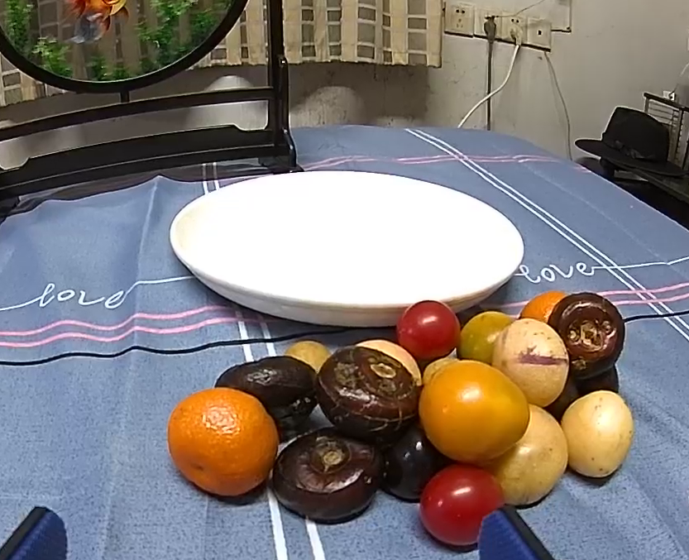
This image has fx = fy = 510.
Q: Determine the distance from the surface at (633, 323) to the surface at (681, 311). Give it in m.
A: 0.065 m
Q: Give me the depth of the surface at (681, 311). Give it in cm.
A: 33.9 cm
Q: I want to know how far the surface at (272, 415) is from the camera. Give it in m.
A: 0.205 m
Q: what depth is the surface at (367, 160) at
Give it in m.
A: 0.615 m
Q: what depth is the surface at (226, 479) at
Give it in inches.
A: 6.9 in
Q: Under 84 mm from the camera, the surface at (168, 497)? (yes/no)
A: No
